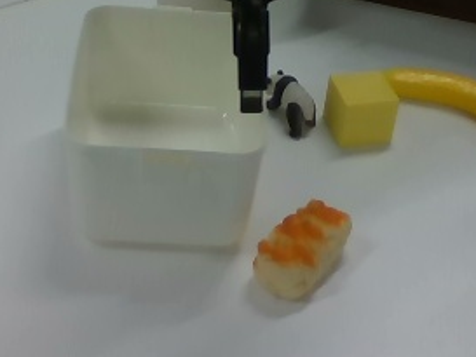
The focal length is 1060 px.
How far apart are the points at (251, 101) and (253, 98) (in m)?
0.004
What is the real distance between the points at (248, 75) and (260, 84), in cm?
2.0
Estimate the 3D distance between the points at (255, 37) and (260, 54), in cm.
1.7
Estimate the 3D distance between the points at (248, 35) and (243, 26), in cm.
2.4
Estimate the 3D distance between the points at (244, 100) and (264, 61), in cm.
6.0
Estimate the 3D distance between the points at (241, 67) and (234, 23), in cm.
5.1
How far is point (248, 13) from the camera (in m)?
0.959
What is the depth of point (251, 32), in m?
0.947
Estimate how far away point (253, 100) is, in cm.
99.3
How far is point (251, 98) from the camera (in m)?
0.992
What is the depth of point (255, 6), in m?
0.955
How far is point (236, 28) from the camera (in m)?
0.984
